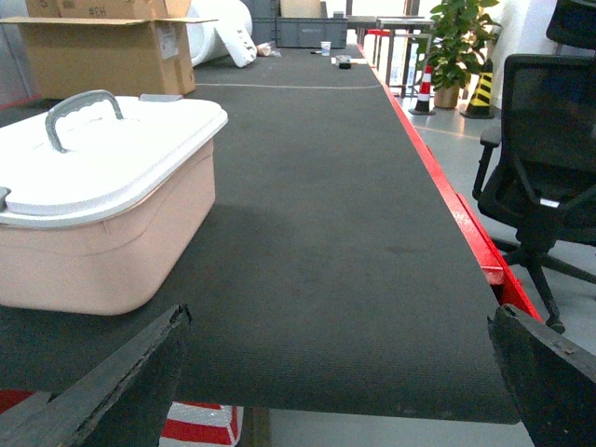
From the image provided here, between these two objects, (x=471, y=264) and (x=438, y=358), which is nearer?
(x=438, y=358)

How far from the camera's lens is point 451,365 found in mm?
358

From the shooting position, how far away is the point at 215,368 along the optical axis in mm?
363

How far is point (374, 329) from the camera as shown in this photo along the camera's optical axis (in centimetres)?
39.1

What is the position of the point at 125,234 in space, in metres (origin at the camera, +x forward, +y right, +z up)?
(0.341, -0.164, -0.002)

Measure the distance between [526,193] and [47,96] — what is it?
1.709 metres

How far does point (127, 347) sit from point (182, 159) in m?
0.349

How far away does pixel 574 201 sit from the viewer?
124.3 cm

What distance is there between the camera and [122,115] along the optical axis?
47.9 cm

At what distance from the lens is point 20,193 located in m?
0.302

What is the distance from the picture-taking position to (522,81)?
122.0 cm

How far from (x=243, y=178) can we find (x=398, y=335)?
0.452 metres

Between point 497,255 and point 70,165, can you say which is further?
point 497,255

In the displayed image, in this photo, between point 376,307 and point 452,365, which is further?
point 376,307

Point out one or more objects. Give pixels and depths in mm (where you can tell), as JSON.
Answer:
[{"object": "box", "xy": [102, 234], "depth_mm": 322}, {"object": "potted plant", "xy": [455, 38]}, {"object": "black office chair", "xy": [540, 168]}]

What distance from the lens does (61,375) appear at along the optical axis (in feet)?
1.180

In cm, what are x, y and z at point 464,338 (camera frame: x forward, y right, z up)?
(38.0, 16.4, -10.9)

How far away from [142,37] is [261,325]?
3.656 ft
